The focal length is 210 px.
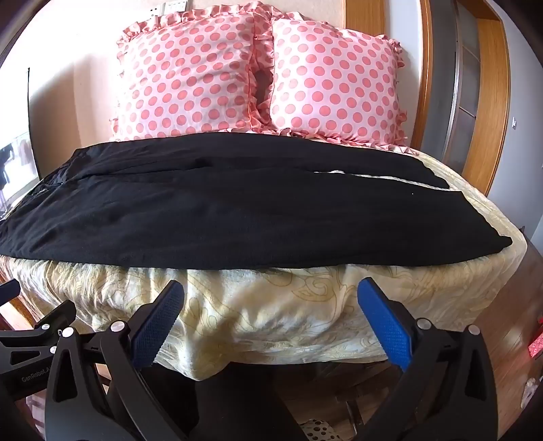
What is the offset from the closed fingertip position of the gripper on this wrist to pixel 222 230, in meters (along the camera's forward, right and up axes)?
(0.043, -0.042, 0.028)

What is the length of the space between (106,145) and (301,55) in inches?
23.18

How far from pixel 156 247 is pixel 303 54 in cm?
55.4

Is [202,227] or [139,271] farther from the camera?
[202,227]

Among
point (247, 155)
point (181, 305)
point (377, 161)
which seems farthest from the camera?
point (377, 161)

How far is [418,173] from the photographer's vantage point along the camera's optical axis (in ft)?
1.154

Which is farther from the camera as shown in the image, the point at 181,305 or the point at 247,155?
the point at 247,155

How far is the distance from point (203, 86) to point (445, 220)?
597mm

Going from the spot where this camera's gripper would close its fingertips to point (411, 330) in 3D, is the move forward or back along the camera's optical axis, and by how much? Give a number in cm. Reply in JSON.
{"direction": "back", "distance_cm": 7.0}

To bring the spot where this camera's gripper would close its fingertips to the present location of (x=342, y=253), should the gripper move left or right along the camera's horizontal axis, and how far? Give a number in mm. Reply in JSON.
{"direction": "right", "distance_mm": 52}

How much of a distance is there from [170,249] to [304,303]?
110 mm

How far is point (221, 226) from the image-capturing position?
17.7cm

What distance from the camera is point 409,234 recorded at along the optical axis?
17.3cm

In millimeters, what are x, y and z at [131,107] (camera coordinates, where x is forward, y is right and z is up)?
(439, -407, 329)

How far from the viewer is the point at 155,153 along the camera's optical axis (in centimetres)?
37.7

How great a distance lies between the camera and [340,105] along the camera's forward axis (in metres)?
0.459

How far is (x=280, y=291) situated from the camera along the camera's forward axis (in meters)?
0.134

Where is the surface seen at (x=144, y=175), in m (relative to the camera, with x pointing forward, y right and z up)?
(0.274, -0.196, 0.069)

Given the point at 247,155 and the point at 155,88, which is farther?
the point at 155,88

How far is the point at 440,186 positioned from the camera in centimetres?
31.7

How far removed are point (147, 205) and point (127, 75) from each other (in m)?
0.570

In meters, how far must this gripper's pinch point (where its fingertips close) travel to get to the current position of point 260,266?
0.016

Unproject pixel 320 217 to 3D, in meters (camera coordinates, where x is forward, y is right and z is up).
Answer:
(0.189, 0.045, 0.002)

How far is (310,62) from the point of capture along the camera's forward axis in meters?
0.418

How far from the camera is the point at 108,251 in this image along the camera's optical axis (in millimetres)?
145

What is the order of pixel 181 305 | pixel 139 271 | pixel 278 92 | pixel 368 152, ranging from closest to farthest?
pixel 181 305
pixel 139 271
pixel 368 152
pixel 278 92

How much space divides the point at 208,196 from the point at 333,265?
0.474 feet
